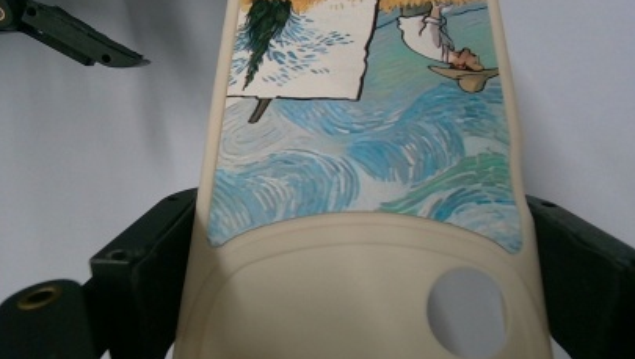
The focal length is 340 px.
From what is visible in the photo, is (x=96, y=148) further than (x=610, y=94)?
Yes

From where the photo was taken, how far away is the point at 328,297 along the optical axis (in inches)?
2.56

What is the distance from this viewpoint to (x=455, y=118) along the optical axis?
7.4cm

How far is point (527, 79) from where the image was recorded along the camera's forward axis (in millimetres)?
172

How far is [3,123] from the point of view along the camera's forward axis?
0.680 ft

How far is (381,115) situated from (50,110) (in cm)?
22.1

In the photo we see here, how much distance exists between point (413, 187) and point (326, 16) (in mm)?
46

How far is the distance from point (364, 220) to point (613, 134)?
159 millimetres

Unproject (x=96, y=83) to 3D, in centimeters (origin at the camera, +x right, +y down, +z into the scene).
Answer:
(-13.5, -5.9, 20.8)

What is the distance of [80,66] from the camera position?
21.4 cm

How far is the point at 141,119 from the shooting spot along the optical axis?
19.4 centimetres

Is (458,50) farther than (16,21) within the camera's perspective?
No

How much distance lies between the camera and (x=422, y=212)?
69 mm

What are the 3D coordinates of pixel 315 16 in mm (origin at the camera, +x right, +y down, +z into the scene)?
(0, -40, 83)

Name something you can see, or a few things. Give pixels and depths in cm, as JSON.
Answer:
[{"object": "case", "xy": [364, 171], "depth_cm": 7.1}]

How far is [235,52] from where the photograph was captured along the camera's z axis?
8.1cm

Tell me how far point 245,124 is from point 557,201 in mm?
146
